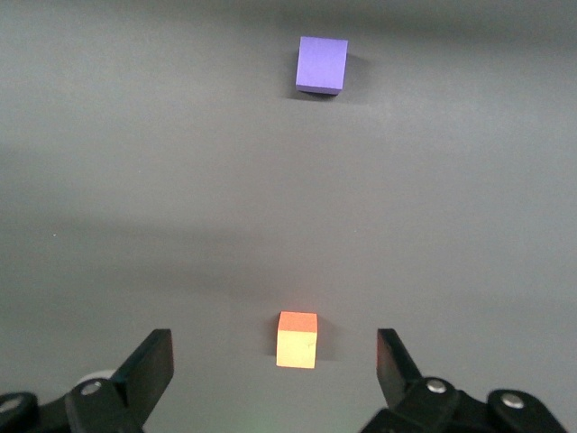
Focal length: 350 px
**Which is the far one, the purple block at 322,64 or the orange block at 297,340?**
orange block

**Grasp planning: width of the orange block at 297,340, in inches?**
2.4

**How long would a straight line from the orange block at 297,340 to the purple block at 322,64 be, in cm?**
39.6

